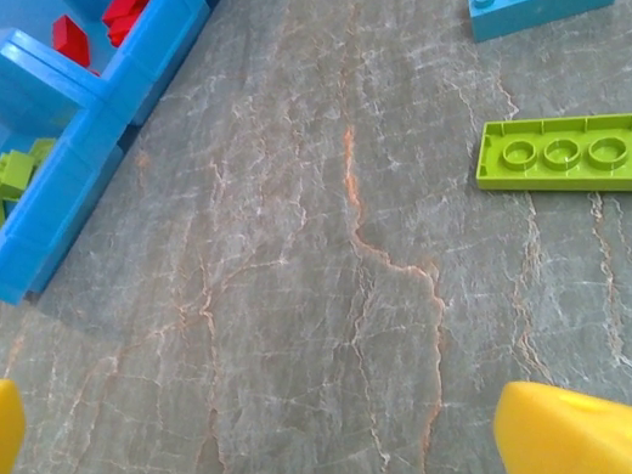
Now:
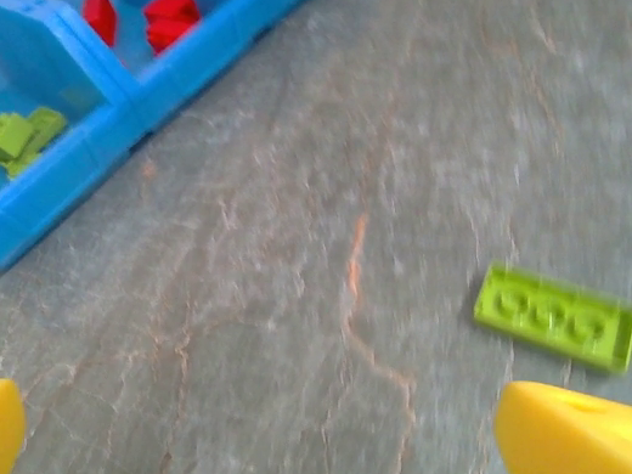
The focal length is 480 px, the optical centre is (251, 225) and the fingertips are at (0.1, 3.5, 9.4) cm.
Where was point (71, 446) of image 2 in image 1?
[127, 428]
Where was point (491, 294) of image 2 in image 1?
[493, 155]
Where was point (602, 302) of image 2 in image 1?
[616, 122]
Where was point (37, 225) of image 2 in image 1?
[51, 240]
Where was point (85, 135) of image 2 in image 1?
[68, 143]
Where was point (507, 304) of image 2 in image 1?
[513, 159]
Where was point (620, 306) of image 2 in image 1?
out of view
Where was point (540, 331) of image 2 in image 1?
[556, 173]
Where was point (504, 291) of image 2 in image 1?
[506, 147]
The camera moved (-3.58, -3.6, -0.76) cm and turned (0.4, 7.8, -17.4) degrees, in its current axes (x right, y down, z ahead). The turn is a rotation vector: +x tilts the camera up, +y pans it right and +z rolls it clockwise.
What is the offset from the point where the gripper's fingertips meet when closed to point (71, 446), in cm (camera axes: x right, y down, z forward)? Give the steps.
In image 1: (127, 428)
Lens distortion: small
Without the rotation = (127, 428) rotated by (-0.4, -7.8, 17.4) degrees = (-5, 384)
Disparity in x = -5 - 71 = -76 px
Pixels from centre = -5 - 251 = -256 px
Depth = (focal length * move right - pixels from centre * move ahead) / disparity = (480 * (-3.58) - (-256) * (-0.76)) / (-76) = (-1718.4 - 194.56) / (-76) = -1912.96 / (-76) = 25.2 cm
Right of the camera: about -9.6 cm
Down from the camera: about 11.8 cm
From the fingertips = (right, down, depth) - fingertips = (-9.6, 11.8, 25.2) - (0.1, 3.5, 9.4) = (-9.7, 8.3, 15.8) cm
Would closing now pinch that exact spot? no
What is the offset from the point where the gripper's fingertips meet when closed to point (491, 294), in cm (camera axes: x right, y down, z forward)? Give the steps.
In image 1: (493, 155)
Lens distortion: small
Without the rotation = (493, 155) rotated by (-0.4, -7.8, 17.4) degrees = (425, 224)
Disparity in y = 224 - 294 = -70 px
Pixels from centre = 224 - 225 = -1 px
Depth = (focal length * move down - pixels from centre * move ahead) / disparity = (480 * (-3.6) - (-1) * (-0.76)) / (-70) = (-1728 - 0.76) / (-70) = -1728.76 / (-70) = 24.7 cm
Right of the camera: about 12.5 cm
Down from the camera: about 3.5 cm
From the fingertips = (right, down, depth) - fingertips = (12.5, 3.5, 24.7) - (0.1, 3.5, 9.4) = (12.4, 0.0, 15.3) cm
Would closing now pinch that exact spot? no
